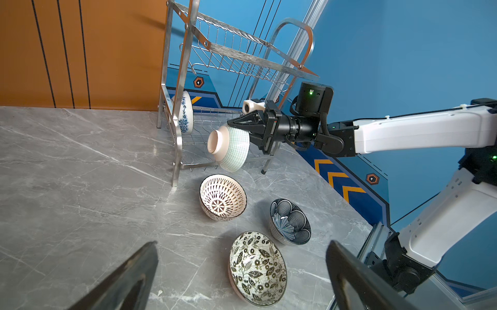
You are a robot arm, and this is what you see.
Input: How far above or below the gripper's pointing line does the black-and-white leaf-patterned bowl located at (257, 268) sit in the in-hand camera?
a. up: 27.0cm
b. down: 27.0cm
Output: b
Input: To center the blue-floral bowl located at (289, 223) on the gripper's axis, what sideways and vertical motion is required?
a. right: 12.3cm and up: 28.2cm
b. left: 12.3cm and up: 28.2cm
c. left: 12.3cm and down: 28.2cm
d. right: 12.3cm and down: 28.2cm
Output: d
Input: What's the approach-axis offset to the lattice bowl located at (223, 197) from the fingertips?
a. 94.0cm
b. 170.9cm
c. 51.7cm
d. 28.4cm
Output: d
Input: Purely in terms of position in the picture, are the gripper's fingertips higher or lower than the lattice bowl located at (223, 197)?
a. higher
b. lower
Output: b
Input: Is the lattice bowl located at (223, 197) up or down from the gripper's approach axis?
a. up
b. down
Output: b
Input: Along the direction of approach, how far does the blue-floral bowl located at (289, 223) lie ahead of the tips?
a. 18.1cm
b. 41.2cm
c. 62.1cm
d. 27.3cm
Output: d
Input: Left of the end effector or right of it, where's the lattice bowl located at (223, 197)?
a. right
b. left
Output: b
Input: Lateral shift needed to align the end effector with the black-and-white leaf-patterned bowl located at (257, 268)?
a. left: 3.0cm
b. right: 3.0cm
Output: b
